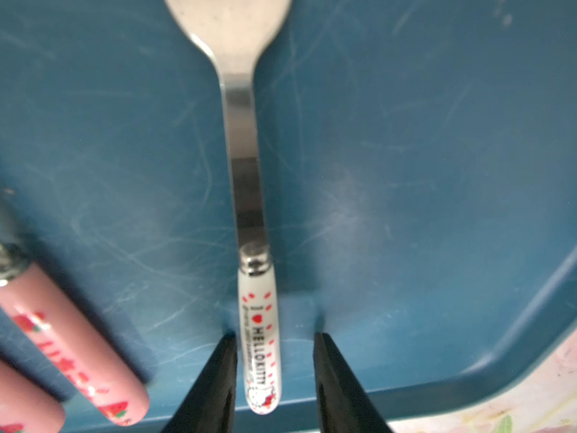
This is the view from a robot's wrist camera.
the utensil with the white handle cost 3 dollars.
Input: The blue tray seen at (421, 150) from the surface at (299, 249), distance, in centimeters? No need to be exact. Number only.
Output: 4
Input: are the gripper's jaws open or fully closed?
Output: open
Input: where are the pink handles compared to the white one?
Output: the pink handles are to the left of the white one.
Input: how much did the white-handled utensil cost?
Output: it cost 3 dollars.
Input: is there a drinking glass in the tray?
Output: no, there's no drinking glass in view.
